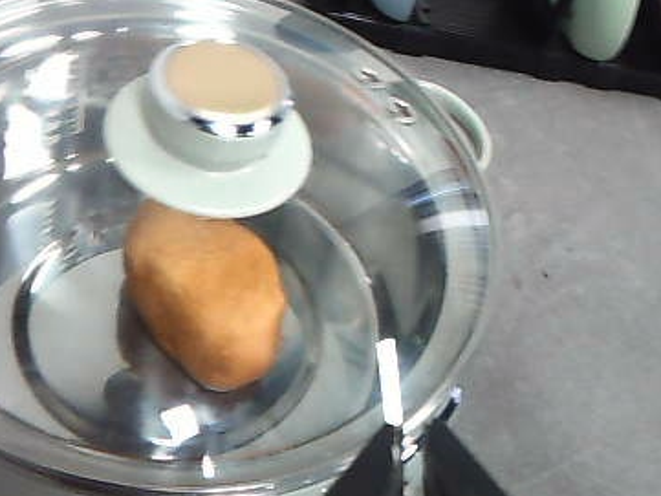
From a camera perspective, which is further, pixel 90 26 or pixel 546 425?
pixel 546 425

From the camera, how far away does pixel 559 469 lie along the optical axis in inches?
17.81

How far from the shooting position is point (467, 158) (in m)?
0.37

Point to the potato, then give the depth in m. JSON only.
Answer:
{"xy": [202, 295], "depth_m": 0.345}

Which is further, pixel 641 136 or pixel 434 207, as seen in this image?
pixel 641 136

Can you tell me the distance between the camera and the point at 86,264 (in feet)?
1.36

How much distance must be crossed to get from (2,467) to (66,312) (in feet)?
0.50

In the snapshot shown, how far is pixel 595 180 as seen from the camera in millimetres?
608

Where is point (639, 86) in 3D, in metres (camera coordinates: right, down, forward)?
(0.261, -0.137, 0.681)

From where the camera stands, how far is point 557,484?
447 millimetres

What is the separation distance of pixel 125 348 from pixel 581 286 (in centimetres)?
29.7

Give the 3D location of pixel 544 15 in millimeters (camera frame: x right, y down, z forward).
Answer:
(175, -191, 667)

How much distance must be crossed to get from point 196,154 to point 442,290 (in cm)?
12.0

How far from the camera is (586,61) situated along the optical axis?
2.160ft

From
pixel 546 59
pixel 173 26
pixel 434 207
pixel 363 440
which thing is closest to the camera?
pixel 363 440

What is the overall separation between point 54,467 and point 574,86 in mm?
541

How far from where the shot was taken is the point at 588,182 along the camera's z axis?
604 millimetres

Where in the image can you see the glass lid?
(33,171)

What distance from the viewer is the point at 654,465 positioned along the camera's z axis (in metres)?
0.47
